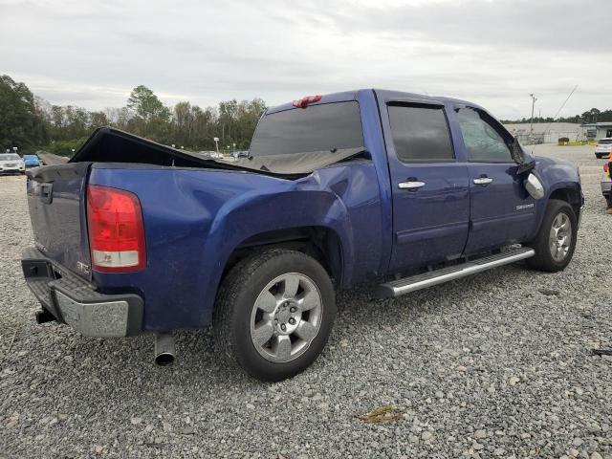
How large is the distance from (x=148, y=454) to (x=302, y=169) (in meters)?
1.93

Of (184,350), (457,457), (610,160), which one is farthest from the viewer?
(610,160)

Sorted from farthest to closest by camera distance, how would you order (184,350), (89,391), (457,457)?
(184,350)
(89,391)
(457,457)

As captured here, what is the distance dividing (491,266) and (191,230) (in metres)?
2.87

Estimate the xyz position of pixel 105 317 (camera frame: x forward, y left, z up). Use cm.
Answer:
(230, 101, -44)

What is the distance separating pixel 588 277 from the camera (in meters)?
4.94

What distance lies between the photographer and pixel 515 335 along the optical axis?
3502 mm

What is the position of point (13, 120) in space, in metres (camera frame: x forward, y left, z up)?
(71.38, 45.60, 16.94)

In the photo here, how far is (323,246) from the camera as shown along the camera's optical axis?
3.19 metres

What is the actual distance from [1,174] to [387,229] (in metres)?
32.6

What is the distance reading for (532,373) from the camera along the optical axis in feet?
9.59

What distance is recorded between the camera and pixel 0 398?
2.76 meters

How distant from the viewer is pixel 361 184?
3.16 m

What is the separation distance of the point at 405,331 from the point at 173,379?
5.88 feet

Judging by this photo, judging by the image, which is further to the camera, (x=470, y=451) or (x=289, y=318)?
(x=289, y=318)

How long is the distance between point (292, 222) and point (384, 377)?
45.8 inches

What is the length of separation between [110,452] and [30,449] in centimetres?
41

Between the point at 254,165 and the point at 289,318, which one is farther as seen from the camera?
the point at 254,165

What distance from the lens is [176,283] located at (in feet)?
7.99

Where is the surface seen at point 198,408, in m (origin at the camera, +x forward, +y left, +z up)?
(2.63, 0.62, -1.03)

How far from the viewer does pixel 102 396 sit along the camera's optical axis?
109 inches

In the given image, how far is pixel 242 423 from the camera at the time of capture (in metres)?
2.50

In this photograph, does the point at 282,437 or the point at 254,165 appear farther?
the point at 254,165
